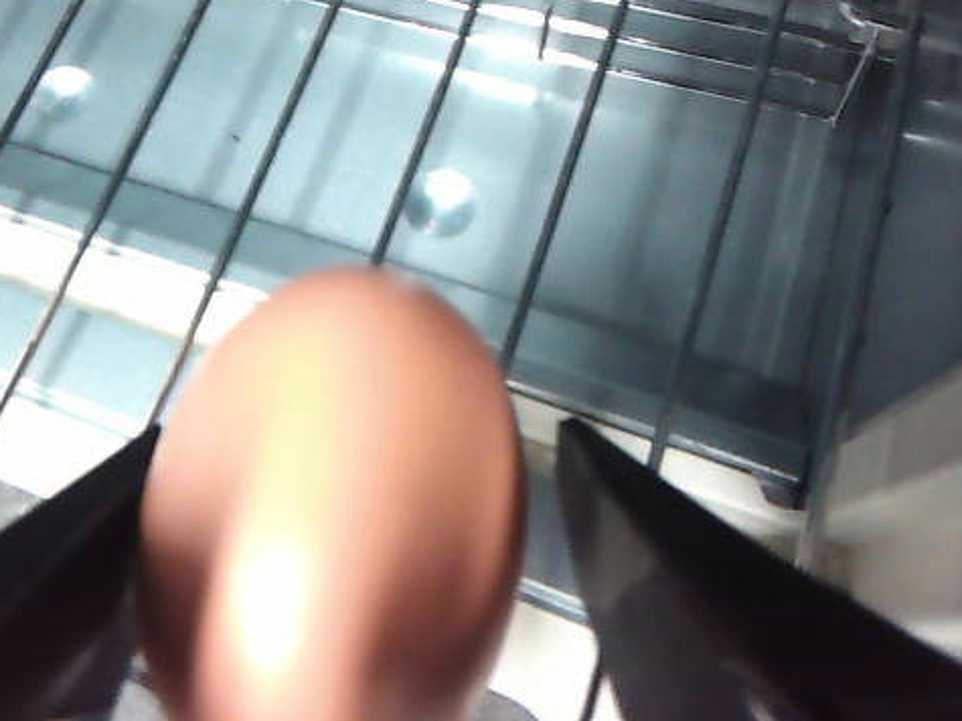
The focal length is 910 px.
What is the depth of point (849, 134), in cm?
20.8
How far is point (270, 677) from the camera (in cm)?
8.4
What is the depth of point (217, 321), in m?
0.184
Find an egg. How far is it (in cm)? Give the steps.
Position in the image: (335, 493)
Opposite edges: (144, 494), (523, 494)
Size in the image = 523 - 144 = 379 px
Real size ~ 4.1 cm
Distance = focal length * real size / size in the image = 910 * 4.1 / 379 = 9.8 cm
